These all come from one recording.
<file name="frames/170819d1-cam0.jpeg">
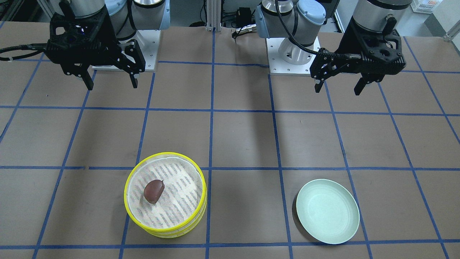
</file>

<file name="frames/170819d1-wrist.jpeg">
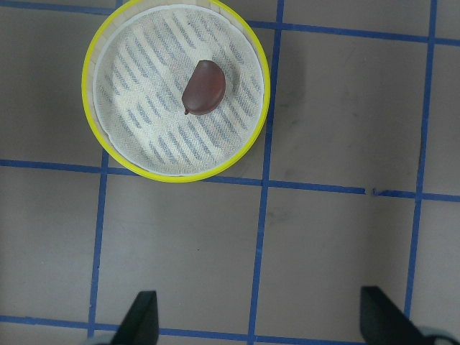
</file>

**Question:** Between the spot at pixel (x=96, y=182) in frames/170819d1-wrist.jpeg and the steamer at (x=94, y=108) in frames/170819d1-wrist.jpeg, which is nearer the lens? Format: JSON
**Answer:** {"estimate": "steamer at (x=94, y=108) in frames/170819d1-wrist.jpeg"}

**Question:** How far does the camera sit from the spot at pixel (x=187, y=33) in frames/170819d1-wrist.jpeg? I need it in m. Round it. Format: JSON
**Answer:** {"estimate_m": 0.42}

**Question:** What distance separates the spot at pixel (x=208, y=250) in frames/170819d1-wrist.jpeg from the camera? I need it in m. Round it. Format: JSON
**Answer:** {"estimate_m": 0.51}

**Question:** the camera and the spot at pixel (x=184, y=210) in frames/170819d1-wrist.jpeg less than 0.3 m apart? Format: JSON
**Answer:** {"estimate": false}

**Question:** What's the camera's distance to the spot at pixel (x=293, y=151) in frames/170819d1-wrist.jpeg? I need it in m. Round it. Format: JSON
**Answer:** {"estimate_m": 0.51}

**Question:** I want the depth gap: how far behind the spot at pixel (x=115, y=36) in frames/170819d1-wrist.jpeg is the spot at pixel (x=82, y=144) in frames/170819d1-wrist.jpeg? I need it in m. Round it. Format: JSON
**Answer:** {"estimate_m": 0.09}

